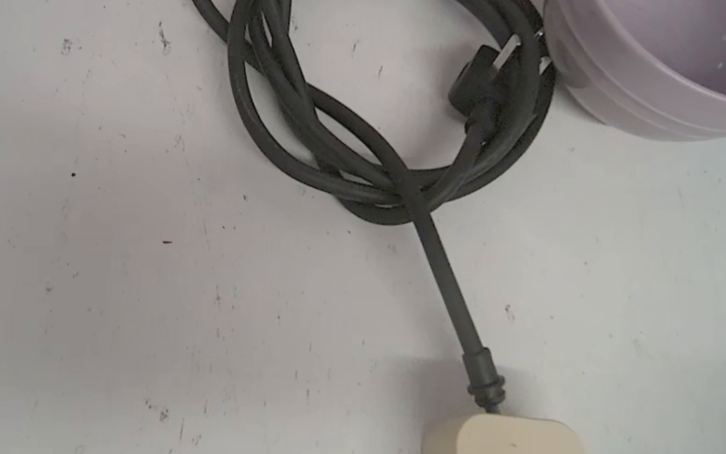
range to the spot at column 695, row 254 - 31.6 centimetres.
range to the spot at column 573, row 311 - 28.6 centimetres.
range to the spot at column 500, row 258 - 28.3 centimetres.
